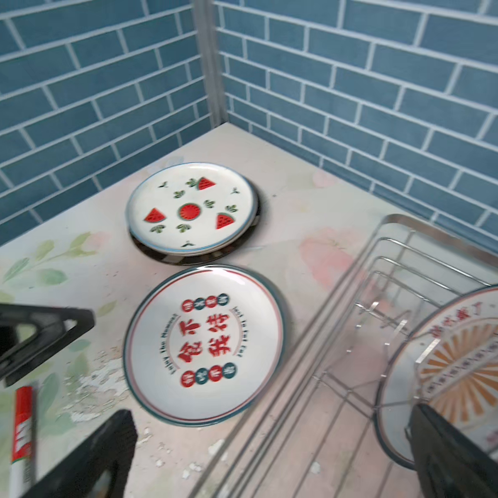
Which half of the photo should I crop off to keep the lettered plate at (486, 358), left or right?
Left.
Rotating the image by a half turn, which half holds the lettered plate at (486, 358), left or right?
Left.
